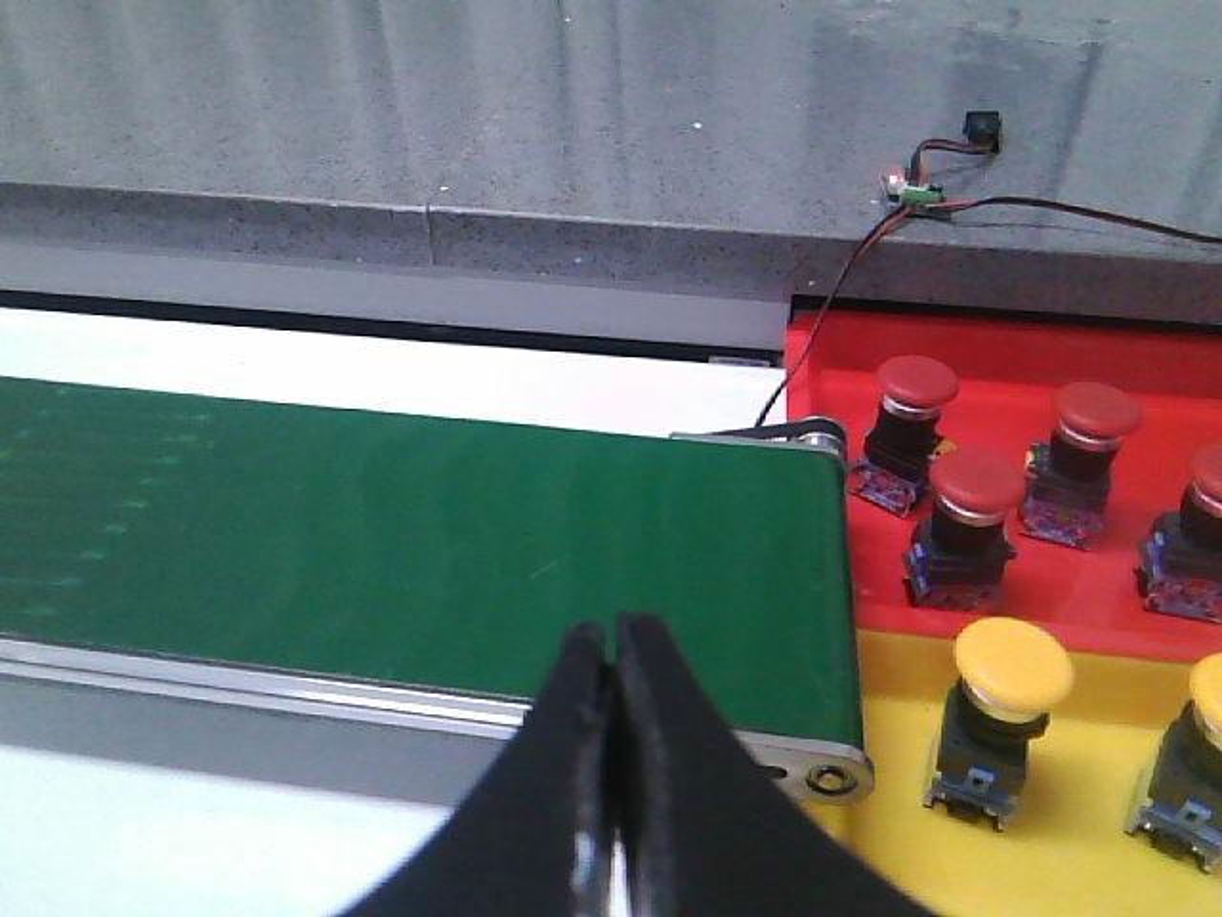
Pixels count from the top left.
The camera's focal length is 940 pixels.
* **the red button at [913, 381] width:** 0.03 m.
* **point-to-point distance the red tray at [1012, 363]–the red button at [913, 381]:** 0.16 m.
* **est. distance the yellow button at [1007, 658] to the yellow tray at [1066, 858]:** 0.09 m.
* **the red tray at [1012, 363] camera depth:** 0.57 m.
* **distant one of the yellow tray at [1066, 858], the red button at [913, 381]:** The red button.
